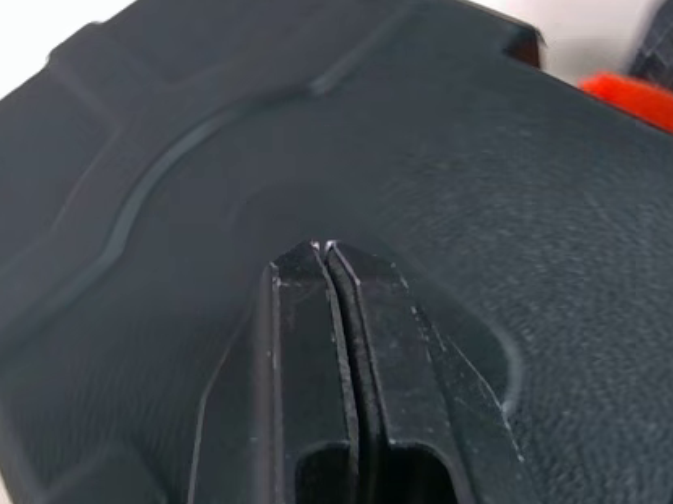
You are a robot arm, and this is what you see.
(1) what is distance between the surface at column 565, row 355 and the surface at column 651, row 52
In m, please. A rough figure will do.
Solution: Looks like 0.10 m.
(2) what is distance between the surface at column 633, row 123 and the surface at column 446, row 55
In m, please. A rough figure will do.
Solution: Looks like 0.04 m.
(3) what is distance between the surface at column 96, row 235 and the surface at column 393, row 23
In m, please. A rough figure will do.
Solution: Looks like 0.08 m.
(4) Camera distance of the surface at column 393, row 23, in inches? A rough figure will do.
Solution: That's 6 in.
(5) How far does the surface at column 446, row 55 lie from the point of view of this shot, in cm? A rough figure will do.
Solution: 14 cm or so.
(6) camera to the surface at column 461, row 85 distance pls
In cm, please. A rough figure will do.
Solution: That's 13 cm.
